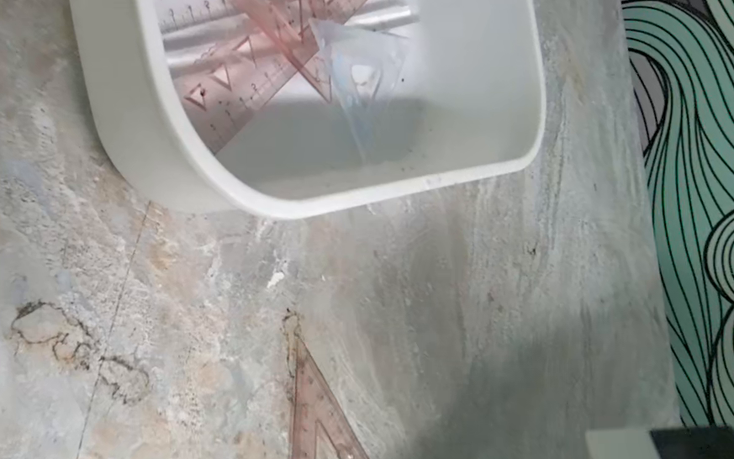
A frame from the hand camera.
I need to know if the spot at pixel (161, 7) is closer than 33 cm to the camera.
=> Yes
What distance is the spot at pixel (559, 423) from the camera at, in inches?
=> 18 in from the camera.
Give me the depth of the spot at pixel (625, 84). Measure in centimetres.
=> 66 cm.
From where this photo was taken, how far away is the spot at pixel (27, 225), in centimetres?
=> Close to 17 cm.
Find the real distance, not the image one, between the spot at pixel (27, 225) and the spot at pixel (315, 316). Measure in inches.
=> About 6 in, straight-line.
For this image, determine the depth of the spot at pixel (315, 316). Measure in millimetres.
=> 273 mm.
